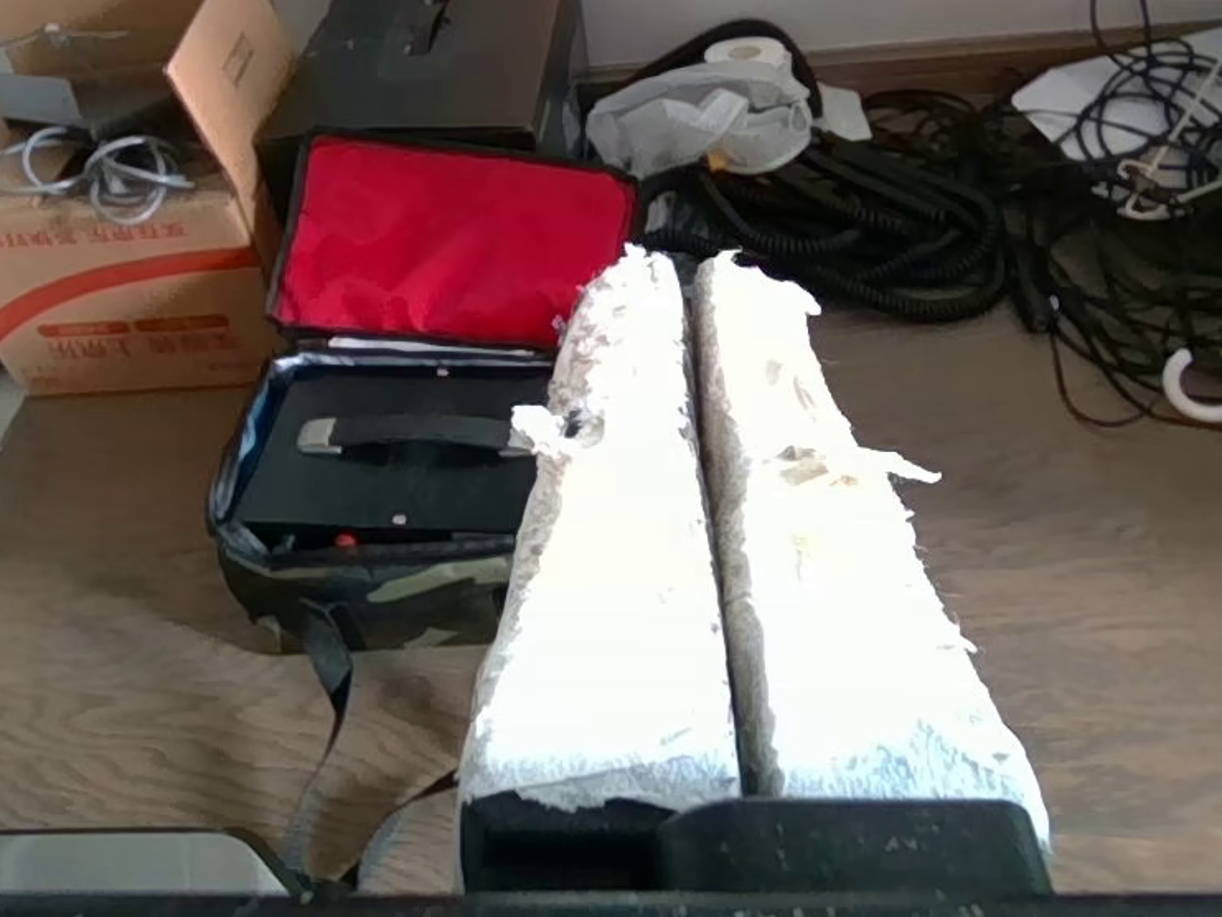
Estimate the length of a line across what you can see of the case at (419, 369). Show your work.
Real size ≈ 41.3 cm
Edge pixels: (348, 639), (478, 149)
Apparent size = √((478 - 348)² + (639 - 149)²) = 507 px
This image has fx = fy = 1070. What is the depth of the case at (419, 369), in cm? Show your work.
Distance from the camera = focal length × real size / apparent size = 1070 × 41.3 / 507 = 87.2 cm
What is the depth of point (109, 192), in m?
0.92
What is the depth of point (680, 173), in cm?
114.7
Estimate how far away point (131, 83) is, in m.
1.03
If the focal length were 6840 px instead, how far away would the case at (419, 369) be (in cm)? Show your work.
Distance from the camera = focal length × real size / apparent size = 6840 × 41.3 / 507 = 557.2 cm
